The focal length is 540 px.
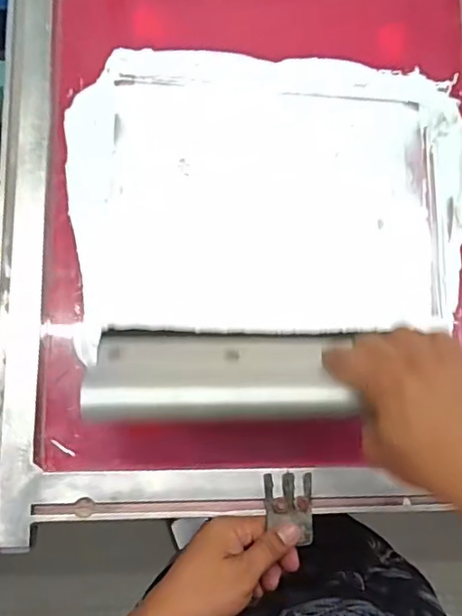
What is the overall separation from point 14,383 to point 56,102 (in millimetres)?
263

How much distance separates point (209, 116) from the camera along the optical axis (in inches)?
21.68

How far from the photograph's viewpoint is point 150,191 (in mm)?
525

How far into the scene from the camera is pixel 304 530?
1.360ft

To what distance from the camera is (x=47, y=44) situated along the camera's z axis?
52.8 centimetres

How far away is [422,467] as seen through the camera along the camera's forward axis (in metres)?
0.323

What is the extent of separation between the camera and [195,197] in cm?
52.5

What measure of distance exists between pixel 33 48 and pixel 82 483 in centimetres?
37.9

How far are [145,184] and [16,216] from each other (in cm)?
11.7

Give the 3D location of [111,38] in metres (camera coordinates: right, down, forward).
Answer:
(-0.109, -0.243, 0.560)

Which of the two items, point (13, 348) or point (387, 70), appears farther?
point (387, 70)

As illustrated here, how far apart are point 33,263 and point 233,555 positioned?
0.287 m

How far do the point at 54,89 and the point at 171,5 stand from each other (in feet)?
0.459

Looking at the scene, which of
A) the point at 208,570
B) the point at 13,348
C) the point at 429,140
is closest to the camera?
the point at 208,570

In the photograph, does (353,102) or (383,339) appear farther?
(353,102)

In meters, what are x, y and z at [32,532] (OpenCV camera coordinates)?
(-0.154, 0.177, 0.405)

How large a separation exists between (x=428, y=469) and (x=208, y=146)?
1.177ft

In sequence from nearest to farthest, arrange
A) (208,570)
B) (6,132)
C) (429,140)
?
(208,570), (6,132), (429,140)

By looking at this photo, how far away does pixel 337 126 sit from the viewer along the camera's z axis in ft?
1.846

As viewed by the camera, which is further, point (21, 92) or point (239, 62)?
point (239, 62)

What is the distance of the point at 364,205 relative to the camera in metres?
0.540

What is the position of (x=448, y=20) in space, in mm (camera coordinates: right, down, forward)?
(223, -284, 602)

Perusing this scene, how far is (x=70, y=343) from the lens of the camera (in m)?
0.469
